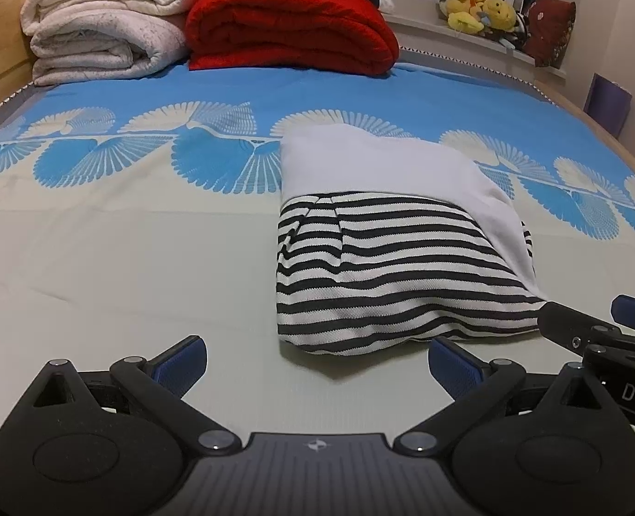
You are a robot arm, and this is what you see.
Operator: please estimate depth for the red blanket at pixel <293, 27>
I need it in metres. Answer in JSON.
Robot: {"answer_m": 0.711}
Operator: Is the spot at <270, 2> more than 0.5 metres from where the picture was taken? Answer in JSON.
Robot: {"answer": true}
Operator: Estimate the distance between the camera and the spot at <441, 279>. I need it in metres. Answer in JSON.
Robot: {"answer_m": 0.263}
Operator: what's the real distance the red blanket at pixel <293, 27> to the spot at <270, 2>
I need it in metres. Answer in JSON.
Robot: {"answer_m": 0.091}
